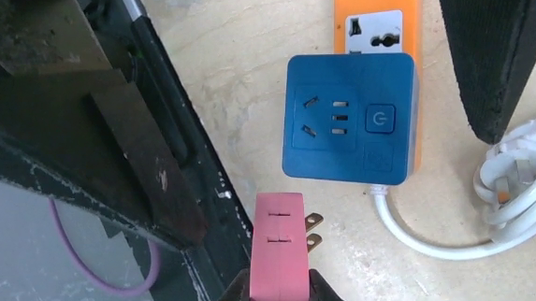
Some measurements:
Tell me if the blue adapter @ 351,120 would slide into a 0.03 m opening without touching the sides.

No

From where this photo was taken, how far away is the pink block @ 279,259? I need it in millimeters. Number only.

108

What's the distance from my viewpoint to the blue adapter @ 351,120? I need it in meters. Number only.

0.18

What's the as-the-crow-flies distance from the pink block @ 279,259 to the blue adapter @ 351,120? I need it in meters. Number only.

0.09

